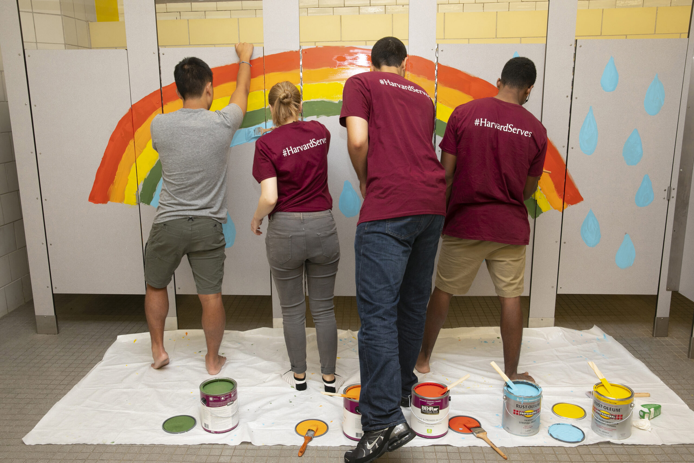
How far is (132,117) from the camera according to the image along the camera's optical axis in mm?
2486

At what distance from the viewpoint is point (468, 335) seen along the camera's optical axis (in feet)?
8.50

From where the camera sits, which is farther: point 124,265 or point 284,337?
point 124,265

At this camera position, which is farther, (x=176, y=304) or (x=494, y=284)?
(x=176, y=304)

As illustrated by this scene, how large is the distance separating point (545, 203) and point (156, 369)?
211 cm

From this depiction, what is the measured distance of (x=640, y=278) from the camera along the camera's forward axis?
8.61 feet

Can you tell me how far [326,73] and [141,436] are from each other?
179 centimetres

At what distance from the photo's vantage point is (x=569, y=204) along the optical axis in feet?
8.36

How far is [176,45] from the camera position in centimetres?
389

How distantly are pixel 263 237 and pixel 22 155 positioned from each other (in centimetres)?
134

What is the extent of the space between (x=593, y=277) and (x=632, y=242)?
10.6 inches

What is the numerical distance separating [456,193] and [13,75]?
2.29m

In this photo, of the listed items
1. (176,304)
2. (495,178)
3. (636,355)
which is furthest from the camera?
(176,304)

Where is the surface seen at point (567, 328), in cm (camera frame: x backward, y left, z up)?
(-268, -122, -53)

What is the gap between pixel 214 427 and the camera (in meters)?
1.76

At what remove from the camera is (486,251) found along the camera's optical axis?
2.01 meters

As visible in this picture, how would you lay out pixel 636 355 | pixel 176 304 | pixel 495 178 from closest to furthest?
pixel 495 178, pixel 636 355, pixel 176 304

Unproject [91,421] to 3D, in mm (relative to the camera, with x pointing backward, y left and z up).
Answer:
(-1851, 978, -729)

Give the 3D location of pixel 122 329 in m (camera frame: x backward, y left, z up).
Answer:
(-2.74, 1.27, -0.56)

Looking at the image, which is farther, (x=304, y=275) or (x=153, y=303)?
(x=304, y=275)

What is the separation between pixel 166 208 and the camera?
2.09m

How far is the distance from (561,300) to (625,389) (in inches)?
58.5

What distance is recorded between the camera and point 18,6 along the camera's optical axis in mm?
2502
